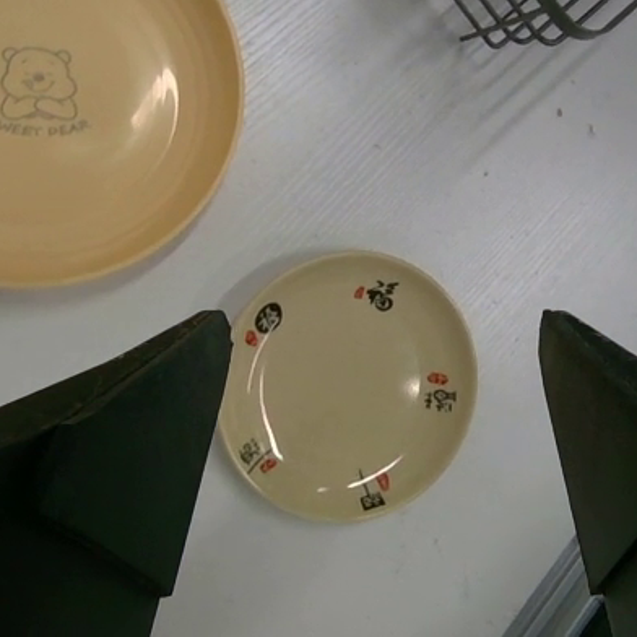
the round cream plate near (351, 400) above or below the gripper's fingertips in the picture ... below
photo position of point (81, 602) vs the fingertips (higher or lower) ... lower
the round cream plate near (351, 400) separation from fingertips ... 23 centimetres
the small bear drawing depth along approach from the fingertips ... 18 centimetres
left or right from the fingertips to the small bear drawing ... left
